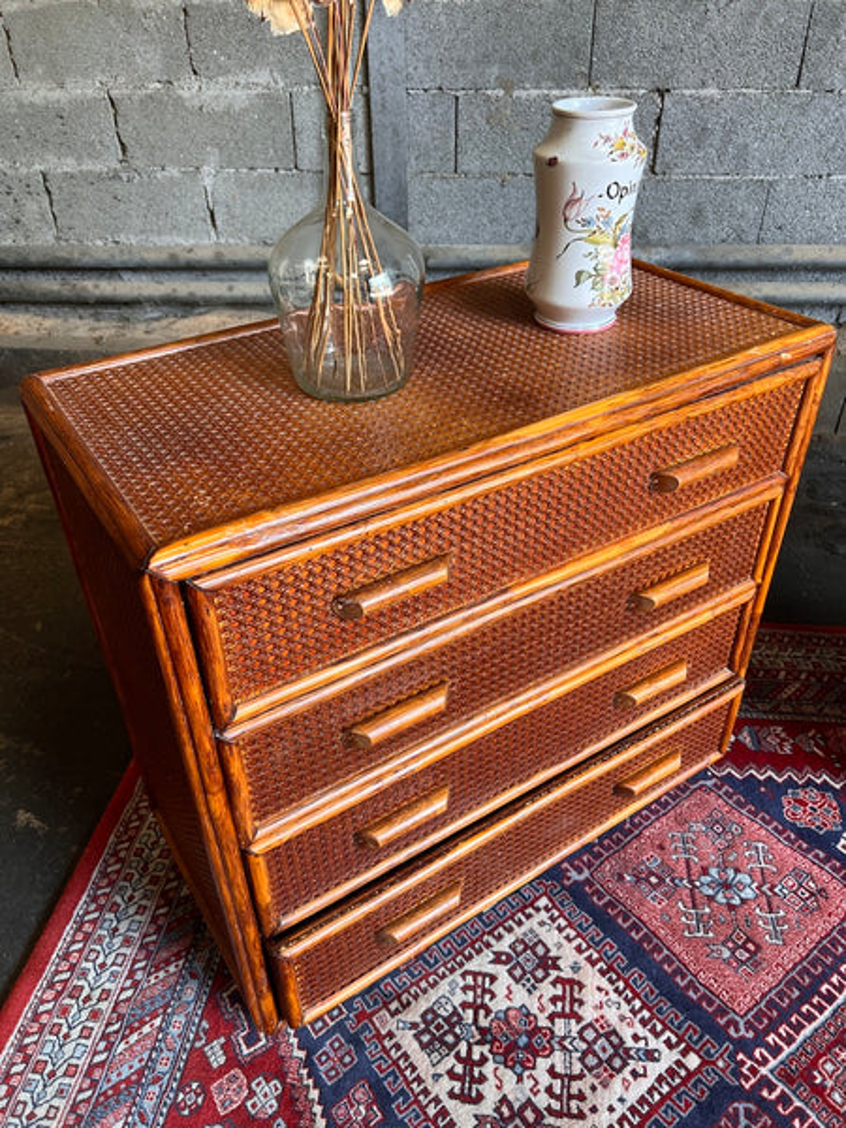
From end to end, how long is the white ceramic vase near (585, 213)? 0.27 m
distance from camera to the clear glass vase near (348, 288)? 1.28 m
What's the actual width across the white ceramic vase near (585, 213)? 0.11 m
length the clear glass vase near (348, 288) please 0.30 m
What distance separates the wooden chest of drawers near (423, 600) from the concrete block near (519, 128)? 1.63 m
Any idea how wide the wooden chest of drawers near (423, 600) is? 0.89 m
